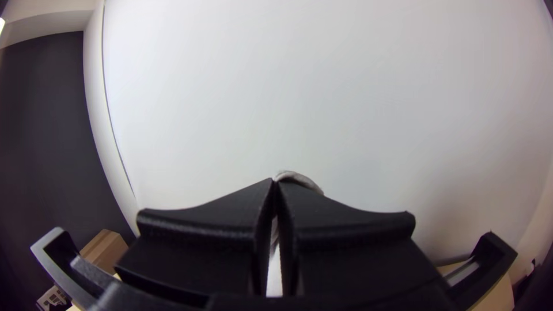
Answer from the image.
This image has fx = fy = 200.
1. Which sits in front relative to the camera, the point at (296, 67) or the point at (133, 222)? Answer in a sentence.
In the depth comparison of the point at (296, 67) and the point at (133, 222), the closer one is the point at (296, 67).
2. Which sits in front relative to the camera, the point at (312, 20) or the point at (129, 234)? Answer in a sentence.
In the depth comparison of the point at (312, 20) and the point at (129, 234), the closer one is the point at (312, 20).
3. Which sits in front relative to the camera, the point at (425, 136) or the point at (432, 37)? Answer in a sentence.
In the depth comparison of the point at (425, 136) and the point at (432, 37), the closer one is the point at (432, 37).
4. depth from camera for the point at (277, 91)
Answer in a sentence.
Measured from the camera, the point at (277, 91) is 39.1 centimetres away.
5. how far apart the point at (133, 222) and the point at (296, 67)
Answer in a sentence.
From the point at (133, 222) to the point at (296, 67) it is 153.5 centimetres.
